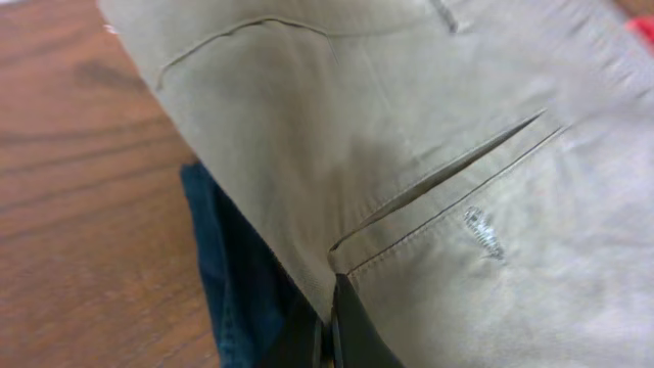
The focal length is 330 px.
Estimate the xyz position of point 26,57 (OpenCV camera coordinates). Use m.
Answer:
(-0.178, -0.074, 0.196)

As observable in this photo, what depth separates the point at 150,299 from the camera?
15.9 cm

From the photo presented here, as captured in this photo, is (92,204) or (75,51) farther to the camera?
(75,51)

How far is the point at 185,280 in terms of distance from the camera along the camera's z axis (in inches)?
6.45

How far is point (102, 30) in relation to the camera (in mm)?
208

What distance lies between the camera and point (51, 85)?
192 mm

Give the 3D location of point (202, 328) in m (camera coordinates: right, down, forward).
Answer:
(-0.058, 0.070, 0.157)

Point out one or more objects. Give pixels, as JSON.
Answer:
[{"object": "pale khaki-green shorts", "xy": [429, 144]}, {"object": "navy blue garment", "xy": [230, 276]}]

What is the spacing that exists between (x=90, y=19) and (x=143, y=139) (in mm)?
96

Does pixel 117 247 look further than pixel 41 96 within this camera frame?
No

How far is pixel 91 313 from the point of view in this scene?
15.5cm

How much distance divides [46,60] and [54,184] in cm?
8.1

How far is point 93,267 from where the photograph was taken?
6.35 inches

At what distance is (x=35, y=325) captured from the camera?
15.1cm

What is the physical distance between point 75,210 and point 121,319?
0.203 ft

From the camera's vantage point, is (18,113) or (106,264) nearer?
(106,264)

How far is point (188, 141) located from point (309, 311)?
14.2 cm

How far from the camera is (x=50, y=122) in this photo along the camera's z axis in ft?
0.605
